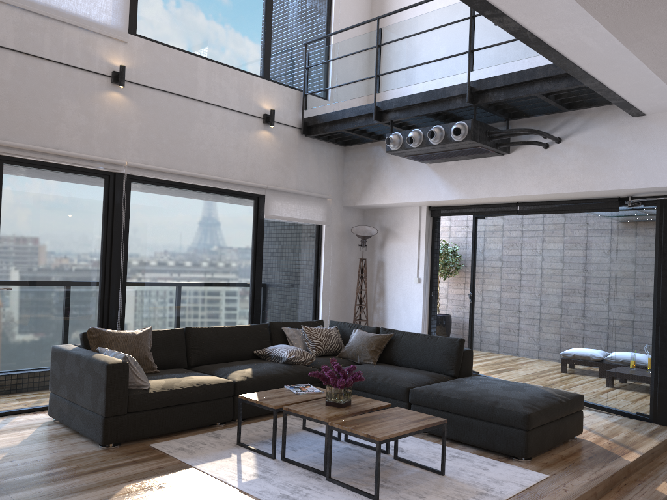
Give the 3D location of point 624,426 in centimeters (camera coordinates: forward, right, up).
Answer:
(504, 254, -146)

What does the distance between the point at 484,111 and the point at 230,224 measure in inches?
110

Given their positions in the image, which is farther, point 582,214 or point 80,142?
point 582,214

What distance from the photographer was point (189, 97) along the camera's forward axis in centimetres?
563

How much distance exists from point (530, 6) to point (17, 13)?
3.86 m

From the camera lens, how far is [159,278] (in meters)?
5.53

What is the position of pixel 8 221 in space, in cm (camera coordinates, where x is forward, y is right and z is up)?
(458, -258, 30)

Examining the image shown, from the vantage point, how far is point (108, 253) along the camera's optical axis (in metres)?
5.13

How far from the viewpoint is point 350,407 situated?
3.84 m

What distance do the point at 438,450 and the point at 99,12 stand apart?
178 inches

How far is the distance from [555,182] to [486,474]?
114 inches

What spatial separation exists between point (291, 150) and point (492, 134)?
2332 millimetres

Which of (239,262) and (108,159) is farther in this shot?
(239,262)

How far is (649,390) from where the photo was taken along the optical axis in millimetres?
5270

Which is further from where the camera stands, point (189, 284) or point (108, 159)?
point (189, 284)

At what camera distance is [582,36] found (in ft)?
10.9

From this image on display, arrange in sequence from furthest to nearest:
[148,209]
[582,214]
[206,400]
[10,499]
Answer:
[582,214] > [148,209] > [206,400] > [10,499]

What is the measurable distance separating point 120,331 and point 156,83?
2.35m

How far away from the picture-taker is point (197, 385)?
4.37m

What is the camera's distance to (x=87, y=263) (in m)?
5.04

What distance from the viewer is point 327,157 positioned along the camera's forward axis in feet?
23.0

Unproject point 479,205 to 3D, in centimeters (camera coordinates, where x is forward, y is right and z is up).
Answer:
(638, 161, 59)

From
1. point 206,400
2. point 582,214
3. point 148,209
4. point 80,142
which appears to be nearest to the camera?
point 206,400
